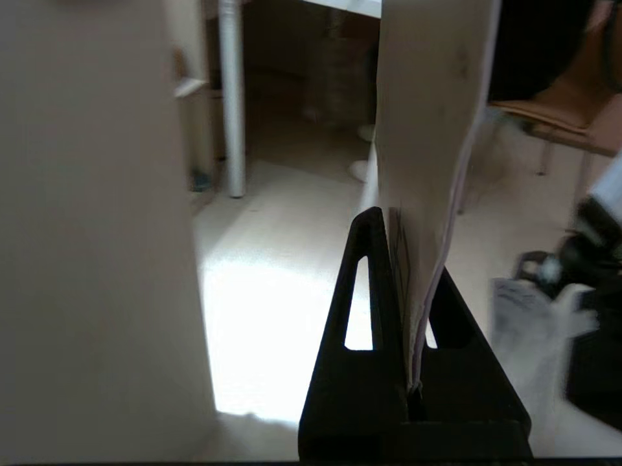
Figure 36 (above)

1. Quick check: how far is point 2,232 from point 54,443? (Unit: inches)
11.5 inches
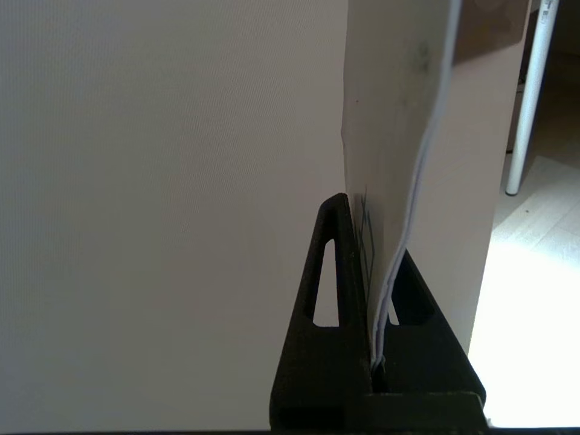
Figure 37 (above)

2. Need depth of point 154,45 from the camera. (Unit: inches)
8.4 inches
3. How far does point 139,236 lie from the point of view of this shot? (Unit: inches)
10.7 inches
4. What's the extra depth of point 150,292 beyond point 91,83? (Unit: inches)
3.7 inches
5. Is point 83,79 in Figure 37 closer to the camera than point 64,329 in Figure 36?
Yes
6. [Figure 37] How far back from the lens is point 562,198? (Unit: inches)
51.2 inches
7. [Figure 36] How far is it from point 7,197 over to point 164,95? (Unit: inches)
6.7 inches
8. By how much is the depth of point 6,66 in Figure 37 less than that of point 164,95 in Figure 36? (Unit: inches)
9.8 inches
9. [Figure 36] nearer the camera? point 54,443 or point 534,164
Point 54,443
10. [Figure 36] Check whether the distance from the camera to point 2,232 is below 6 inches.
No
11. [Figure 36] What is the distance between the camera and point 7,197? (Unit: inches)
13.5 inches
